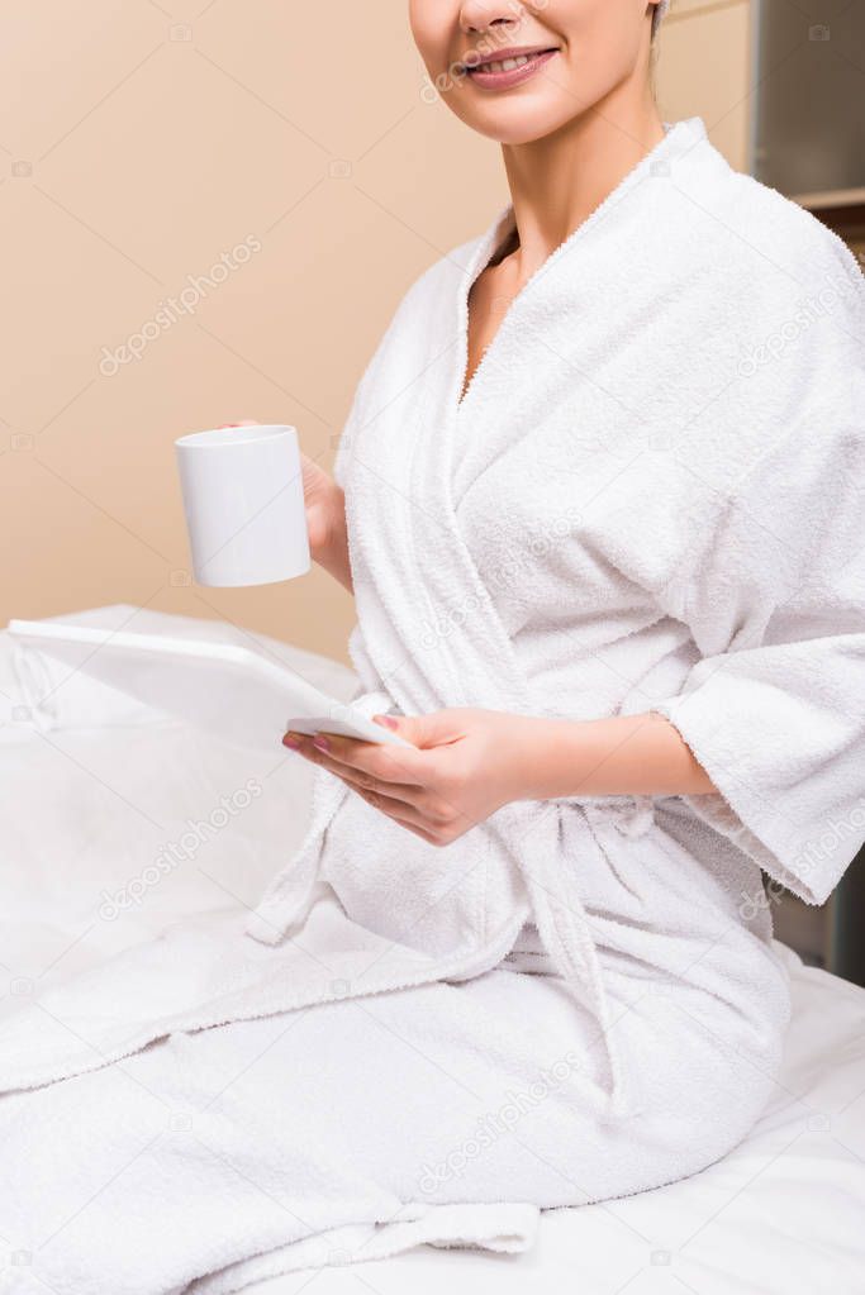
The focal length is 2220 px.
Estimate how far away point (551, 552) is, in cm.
136.0
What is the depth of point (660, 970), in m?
1.360
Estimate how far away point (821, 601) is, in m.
1.346
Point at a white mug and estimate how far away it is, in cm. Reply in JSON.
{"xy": [243, 505], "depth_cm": 134.9}
